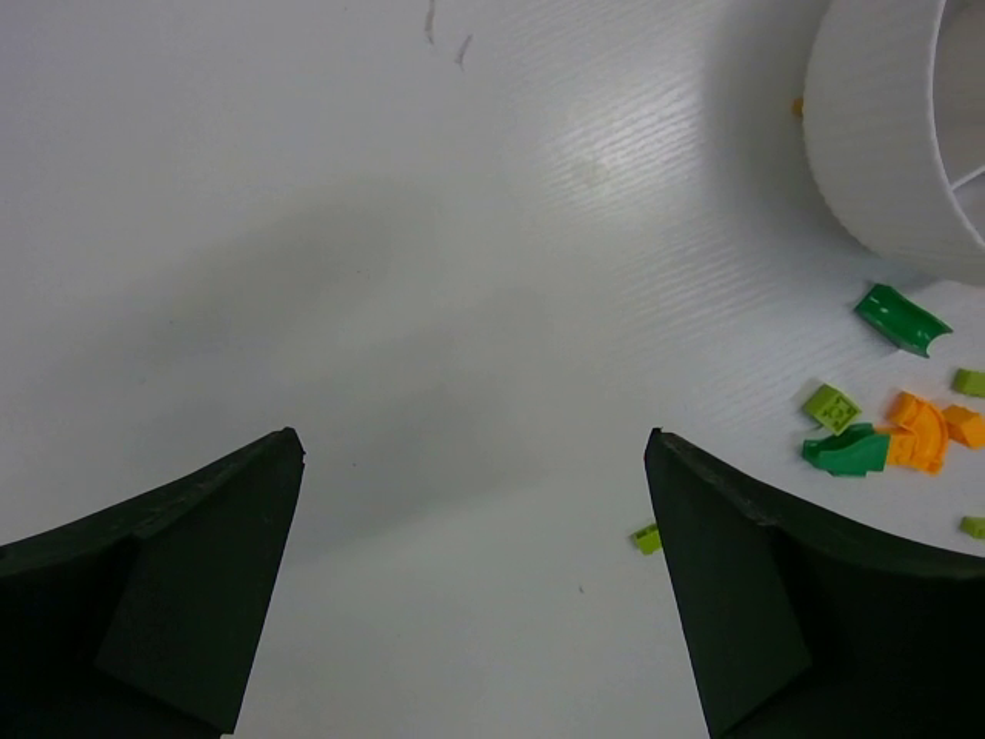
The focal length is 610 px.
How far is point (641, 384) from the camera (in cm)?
28.3
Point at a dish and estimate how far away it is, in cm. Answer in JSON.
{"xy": [878, 139], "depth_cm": 19.2}
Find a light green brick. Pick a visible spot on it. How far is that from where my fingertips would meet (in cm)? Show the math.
Where the fingertips would meet: pixel (471, 445), depth ≈ 14.9 cm
Light green brick: pixel (833, 407), depth ≈ 27.8 cm
Forward = object depth - fingertip depth = 27.8 - 14.9 = 12.9 cm
Right of the fingertips ≈ 16.2 cm
Down from the fingertips ≈ -0.1 cm
Distance = √(forward² + right² + down²) = √(12.9² + 16.2² + (-0.1)²) = 20.7 cm
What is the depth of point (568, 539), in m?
0.304
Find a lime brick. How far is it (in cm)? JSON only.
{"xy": [645, 536], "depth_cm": 30.0}
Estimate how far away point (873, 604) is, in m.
0.060
